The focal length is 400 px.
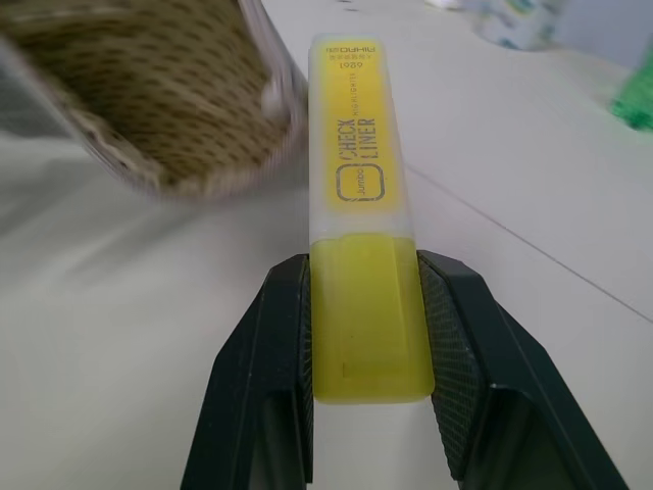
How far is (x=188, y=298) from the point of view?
186 millimetres

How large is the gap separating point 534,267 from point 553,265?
0.49 inches

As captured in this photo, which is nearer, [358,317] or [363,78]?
[358,317]

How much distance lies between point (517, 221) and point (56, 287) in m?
0.264

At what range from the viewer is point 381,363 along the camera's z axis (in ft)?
0.261

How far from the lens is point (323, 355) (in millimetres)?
81

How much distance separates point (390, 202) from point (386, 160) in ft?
0.048

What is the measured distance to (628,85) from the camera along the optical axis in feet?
1.130

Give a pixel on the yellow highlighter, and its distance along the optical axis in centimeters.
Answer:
(358, 154), 10.7 centimeters

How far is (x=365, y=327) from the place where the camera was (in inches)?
3.25

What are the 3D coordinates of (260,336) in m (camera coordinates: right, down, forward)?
(-0.010, 0.015, 0.066)

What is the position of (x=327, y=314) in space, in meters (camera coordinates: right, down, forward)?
(0.001, 0.015, 0.085)

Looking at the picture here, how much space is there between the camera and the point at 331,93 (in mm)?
121

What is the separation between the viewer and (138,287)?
7.41 inches

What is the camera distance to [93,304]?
181mm

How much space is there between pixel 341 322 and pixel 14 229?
7.98 inches

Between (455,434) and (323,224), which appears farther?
(323,224)

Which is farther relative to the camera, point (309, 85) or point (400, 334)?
point (309, 85)
